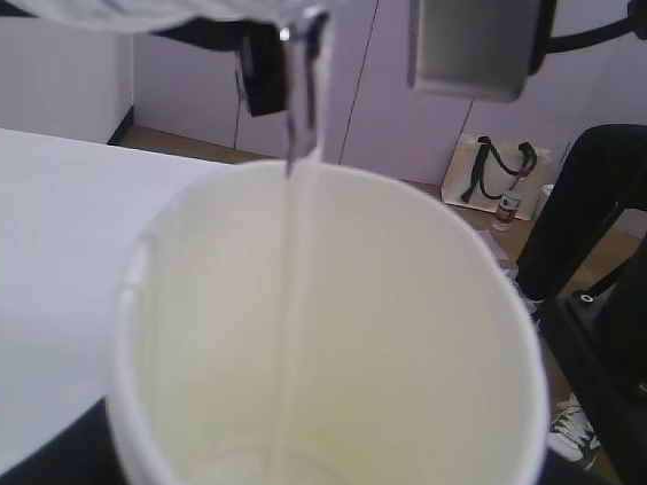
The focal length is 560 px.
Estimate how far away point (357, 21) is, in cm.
179.4
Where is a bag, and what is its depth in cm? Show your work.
Pixel: (484, 166)
Edge pixels: (450, 165), (544, 185)
Apparent size = sqrt((544 - 450)^2 + (185 - 165)^2) = 96 px
True size: about 33.9 cm
Distance = focal length * true size / apparent size = 560 * 33.9 / 96 = 197.8 cm
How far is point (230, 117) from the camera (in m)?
2.015
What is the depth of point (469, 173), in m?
2.058
